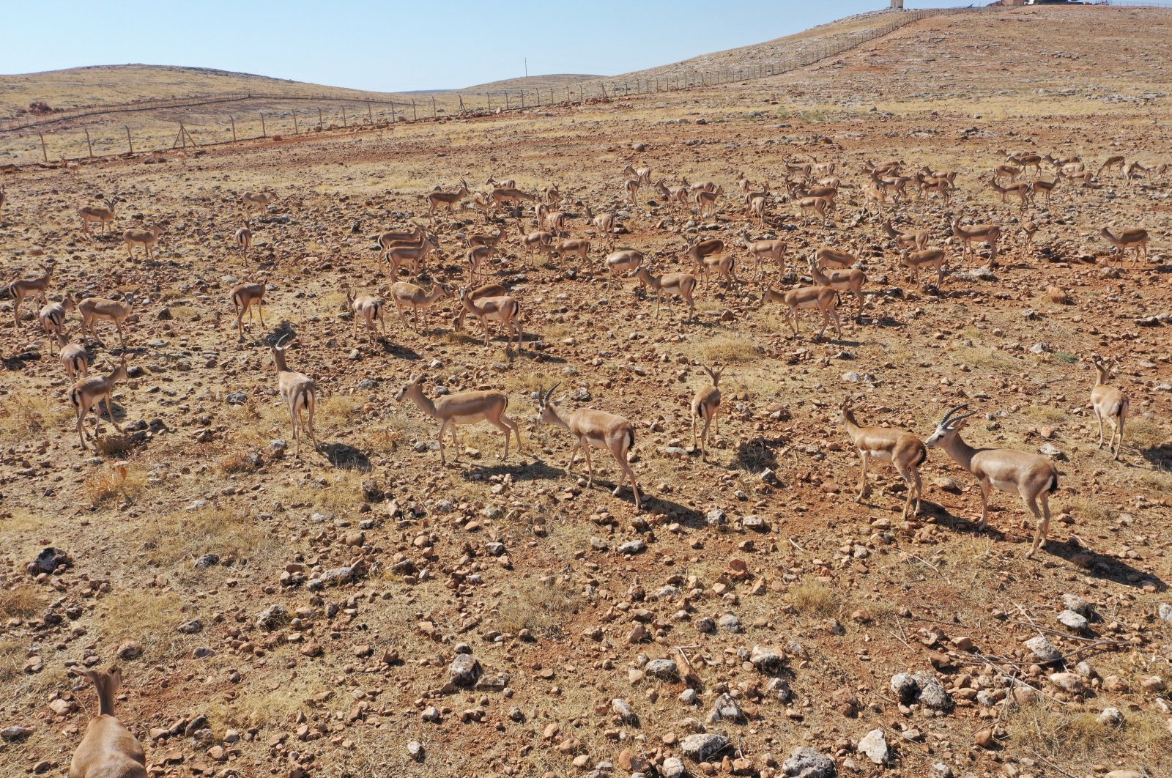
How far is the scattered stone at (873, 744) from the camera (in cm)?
669.9
